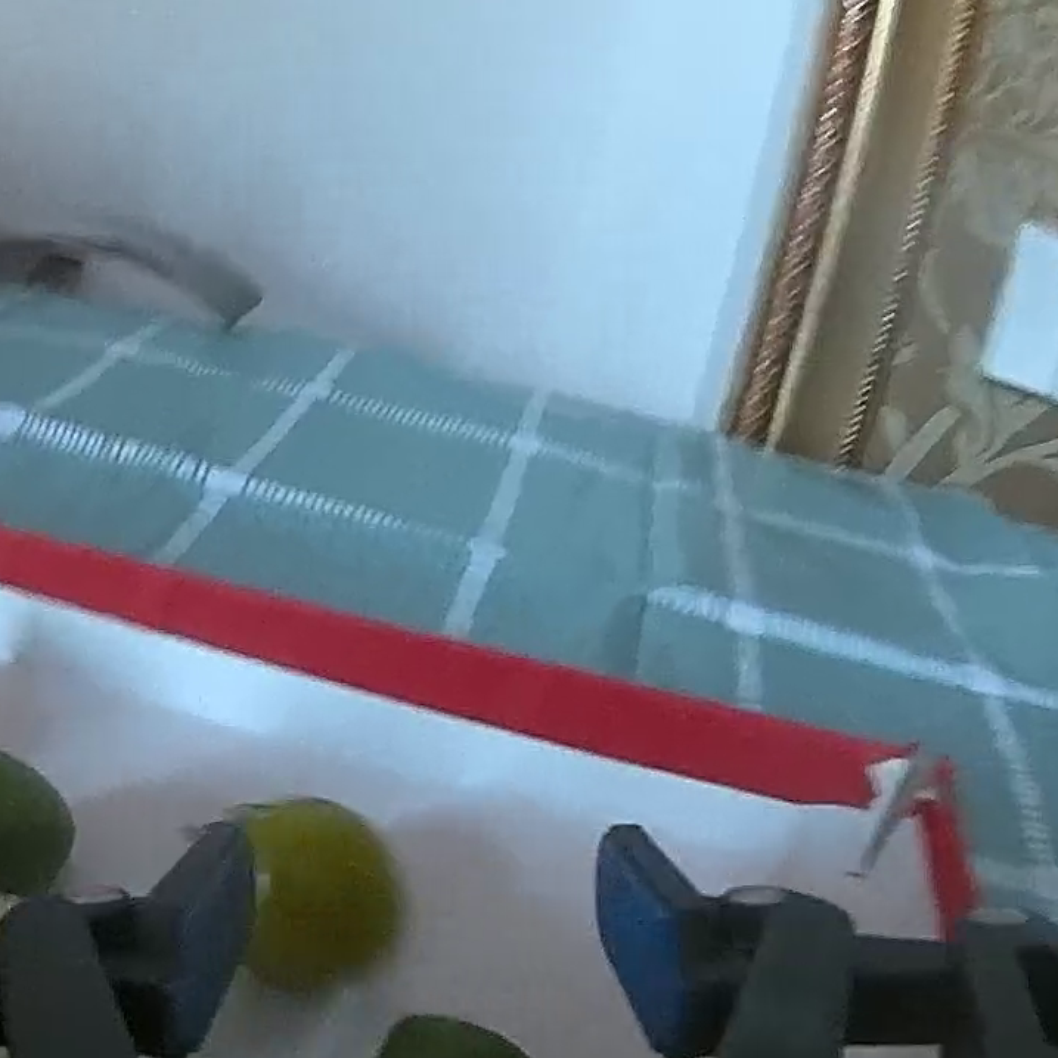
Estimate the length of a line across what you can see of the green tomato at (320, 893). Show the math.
Actual span ~ 3.4 cm
Edges: (314, 799), (327, 984)
Span in pixels = sqrt((327 - 314)**2 + (984 - 799)**2) = 185 px
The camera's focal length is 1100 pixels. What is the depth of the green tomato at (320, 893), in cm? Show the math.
Distance = focal length * actual span / span in pixels = 1100 * 3.4 / 185 = 20.2 cm
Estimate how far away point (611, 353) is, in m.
0.68
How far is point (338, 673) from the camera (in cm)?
25.1
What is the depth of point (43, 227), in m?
0.58
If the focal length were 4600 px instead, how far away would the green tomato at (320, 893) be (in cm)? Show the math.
Distance = focal length * actual span / span in pixels = 4600 * 3.4 / 185 = 84.5 cm
